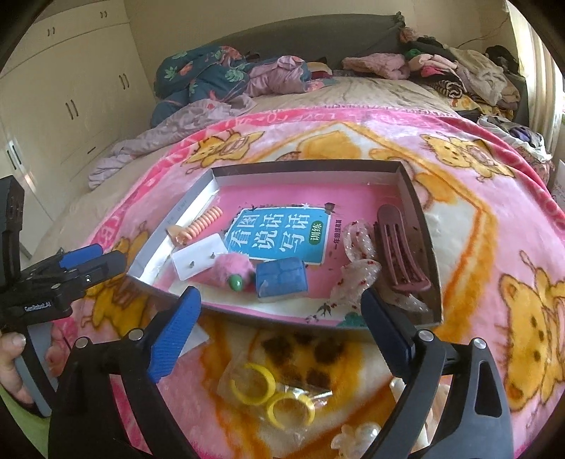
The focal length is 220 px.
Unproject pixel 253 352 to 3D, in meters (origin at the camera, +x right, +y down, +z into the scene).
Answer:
(-0.022, 0.102, 0.162)

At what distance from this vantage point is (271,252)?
234 millimetres

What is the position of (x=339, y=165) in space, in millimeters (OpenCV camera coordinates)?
(83, -93, 287)

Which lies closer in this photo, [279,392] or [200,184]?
[279,392]

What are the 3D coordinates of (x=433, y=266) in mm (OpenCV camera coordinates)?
(122, 28, 140)

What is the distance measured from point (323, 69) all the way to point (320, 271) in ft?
5.724

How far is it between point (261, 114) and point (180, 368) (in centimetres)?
67.6

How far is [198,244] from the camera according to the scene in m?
0.245

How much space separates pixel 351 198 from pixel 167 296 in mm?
243

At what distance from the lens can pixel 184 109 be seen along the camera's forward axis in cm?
86.9

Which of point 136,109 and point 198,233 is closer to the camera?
point 198,233

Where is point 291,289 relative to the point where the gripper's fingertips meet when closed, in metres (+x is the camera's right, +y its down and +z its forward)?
(0.008, 0.011, 0.045)

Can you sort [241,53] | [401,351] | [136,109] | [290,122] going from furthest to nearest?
[136,109] > [241,53] > [290,122] > [401,351]

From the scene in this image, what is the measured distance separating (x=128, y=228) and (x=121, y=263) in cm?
27.1

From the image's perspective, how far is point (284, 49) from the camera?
1388 millimetres

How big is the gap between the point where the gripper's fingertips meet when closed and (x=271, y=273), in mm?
55

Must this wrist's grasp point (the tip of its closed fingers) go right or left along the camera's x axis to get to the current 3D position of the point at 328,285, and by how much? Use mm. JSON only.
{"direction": "right", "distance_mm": 43}

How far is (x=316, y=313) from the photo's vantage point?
0.174 m

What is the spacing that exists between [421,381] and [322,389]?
113mm

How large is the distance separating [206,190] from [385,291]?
29.9 centimetres

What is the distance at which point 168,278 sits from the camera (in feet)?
0.769

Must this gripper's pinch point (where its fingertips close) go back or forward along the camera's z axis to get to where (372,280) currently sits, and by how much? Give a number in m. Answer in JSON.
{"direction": "forward", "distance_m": 0.022}

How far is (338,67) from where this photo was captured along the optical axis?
4.502ft

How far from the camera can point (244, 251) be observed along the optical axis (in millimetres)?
243

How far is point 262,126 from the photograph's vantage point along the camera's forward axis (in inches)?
21.87

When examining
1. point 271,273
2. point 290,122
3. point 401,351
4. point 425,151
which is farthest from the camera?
point 290,122

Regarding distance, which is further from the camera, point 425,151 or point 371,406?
point 425,151
